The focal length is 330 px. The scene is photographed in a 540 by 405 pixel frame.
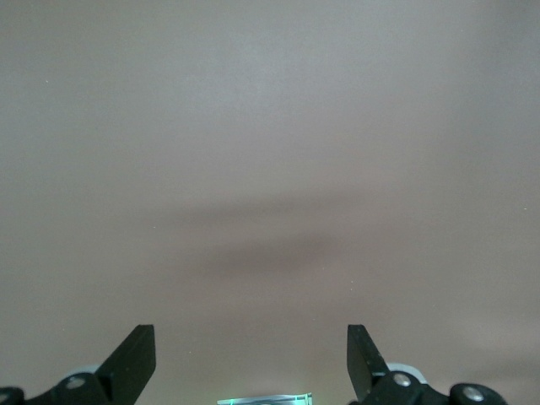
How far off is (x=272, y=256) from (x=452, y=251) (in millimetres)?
335

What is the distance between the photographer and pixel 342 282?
612mm

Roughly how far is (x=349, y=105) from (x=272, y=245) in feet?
0.898

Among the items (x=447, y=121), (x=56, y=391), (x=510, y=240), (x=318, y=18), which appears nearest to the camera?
(x=56, y=391)

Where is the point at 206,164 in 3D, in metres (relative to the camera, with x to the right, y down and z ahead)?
(-0.112, -0.069, 0.551)

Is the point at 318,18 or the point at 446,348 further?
the point at 446,348

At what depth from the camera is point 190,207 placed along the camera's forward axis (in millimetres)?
567

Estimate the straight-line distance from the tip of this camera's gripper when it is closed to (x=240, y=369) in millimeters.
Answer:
557

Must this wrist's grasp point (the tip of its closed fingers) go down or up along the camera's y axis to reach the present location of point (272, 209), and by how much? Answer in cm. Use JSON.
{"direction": "up", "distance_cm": 5.6}

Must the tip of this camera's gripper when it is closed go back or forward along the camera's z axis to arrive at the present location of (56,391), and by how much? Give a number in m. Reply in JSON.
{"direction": "back", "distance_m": 0.066}

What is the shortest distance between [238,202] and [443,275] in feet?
1.346

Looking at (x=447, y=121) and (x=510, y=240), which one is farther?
(x=510, y=240)

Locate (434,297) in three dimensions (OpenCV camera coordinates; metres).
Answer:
(0.311, 0.176, 0.626)

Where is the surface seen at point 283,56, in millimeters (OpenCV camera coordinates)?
(18, -235, 514)

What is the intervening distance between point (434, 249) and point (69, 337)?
0.710 metres

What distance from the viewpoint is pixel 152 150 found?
21.34 inches

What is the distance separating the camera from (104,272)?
0.591m

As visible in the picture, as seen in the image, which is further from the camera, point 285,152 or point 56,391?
point 285,152

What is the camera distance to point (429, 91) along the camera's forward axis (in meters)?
0.534

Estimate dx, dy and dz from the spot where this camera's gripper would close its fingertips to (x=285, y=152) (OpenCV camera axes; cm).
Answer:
(3.2, -15.3, 38.6)

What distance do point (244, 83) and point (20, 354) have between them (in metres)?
0.660

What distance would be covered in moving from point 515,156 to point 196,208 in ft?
1.853

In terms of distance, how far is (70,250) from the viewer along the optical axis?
578mm

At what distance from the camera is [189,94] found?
20.58 inches

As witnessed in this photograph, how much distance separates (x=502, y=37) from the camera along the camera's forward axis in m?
0.518

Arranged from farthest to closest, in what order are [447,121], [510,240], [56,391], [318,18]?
[510,240] → [447,121] → [318,18] → [56,391]

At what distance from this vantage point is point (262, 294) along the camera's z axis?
612 millimetres
